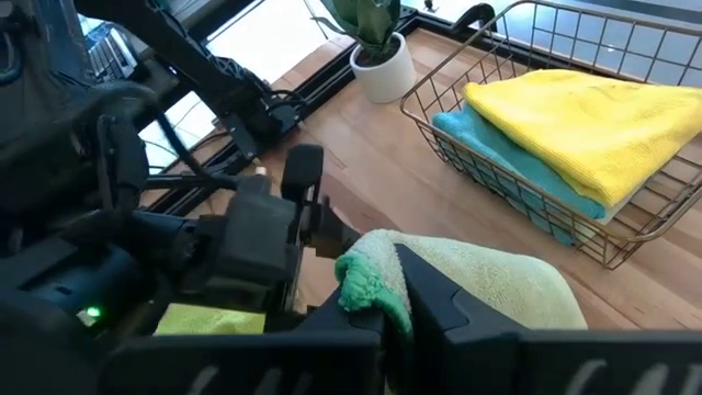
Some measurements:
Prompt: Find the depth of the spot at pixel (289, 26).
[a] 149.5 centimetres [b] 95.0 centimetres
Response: [b] 95.0 centimetres

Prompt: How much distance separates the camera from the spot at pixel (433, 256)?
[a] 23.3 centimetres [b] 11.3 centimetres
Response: [b] 11.3 centimetres

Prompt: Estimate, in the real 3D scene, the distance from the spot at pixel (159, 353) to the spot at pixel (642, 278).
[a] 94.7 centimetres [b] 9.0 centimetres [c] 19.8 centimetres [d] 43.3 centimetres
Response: [d] 43.3 centimetres

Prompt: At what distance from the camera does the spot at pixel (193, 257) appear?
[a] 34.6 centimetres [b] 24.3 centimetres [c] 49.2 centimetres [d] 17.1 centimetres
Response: [d] 17.1 centimetres

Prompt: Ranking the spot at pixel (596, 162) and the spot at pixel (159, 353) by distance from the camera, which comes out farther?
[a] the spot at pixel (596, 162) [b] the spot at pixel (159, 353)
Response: [a] the spot at pixel (596, 162)

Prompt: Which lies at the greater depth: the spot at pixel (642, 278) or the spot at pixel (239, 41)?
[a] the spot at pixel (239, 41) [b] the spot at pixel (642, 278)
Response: [a] the spot at pixel (239, 41)

